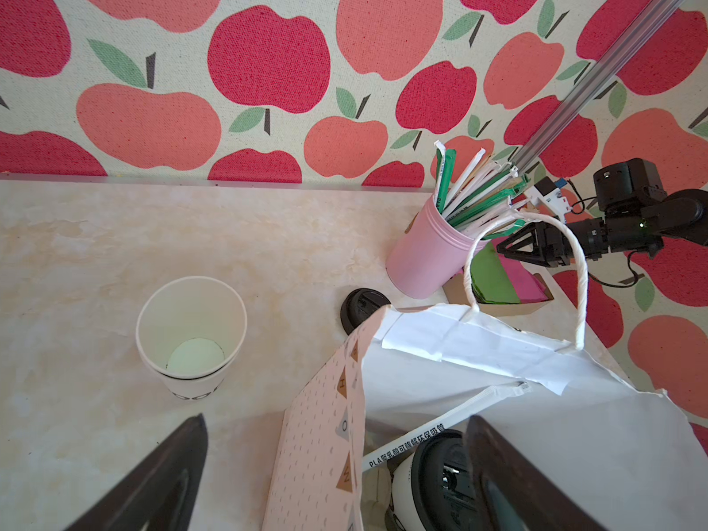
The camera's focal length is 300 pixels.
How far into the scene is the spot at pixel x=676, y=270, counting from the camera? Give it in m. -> About 0.633 m
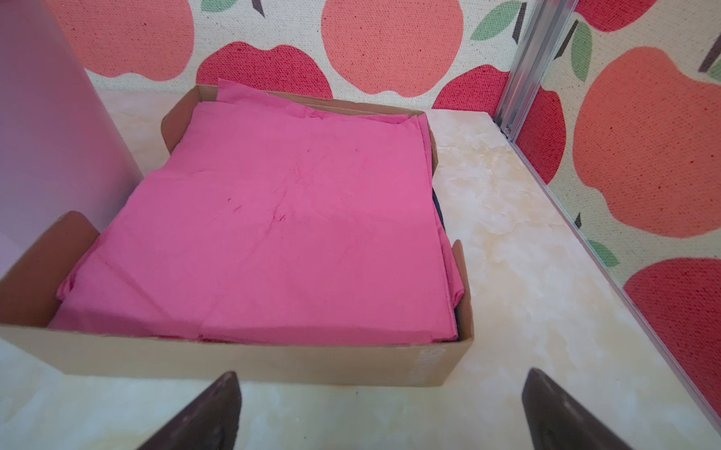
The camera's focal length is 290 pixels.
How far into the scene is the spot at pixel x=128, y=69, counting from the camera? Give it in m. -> About 0.378 m
